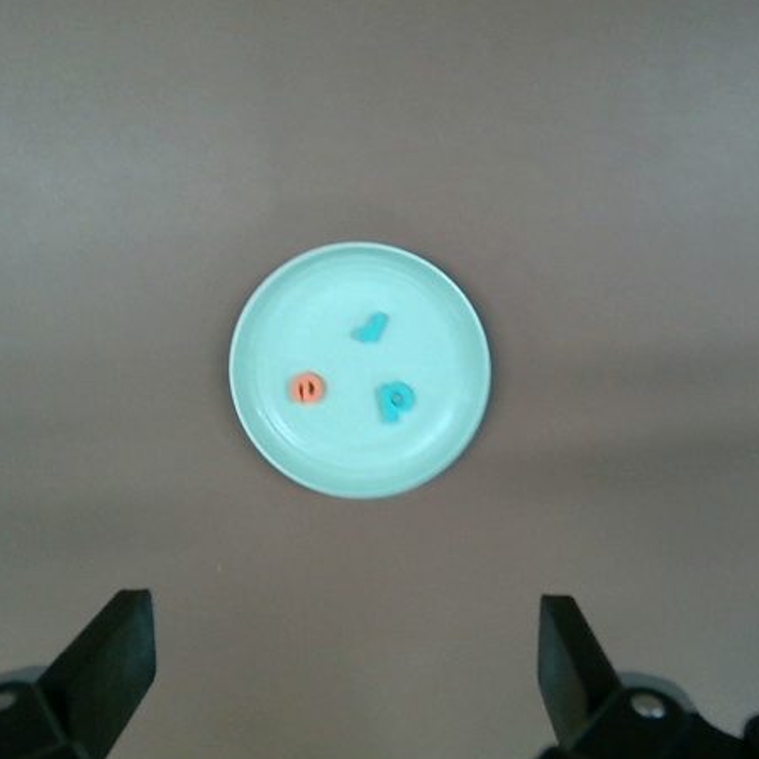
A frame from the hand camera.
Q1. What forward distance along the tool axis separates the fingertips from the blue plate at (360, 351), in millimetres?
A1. 362 mm

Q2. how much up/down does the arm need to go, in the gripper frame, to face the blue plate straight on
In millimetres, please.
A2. 33 mm up

